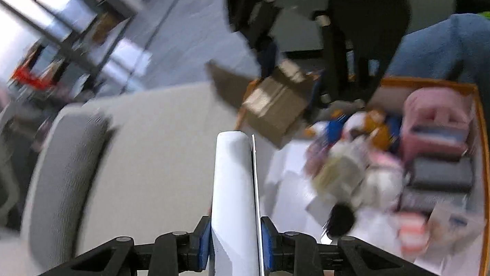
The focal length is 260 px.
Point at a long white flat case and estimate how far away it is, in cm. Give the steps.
Location: (234, 193)
Edge pixels: (211, 211), (258, 213)
Span in the image = √((258 − 211)² + (213 − 211)²) = 47 px
True span ≈ 2.6 cm
Depth = focal length × true span ÷ span in the image = 260 × 2.6 ÷ 47 = 14.4 cm
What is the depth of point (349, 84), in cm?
15.9
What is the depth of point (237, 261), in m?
0.118
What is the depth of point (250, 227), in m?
0.132
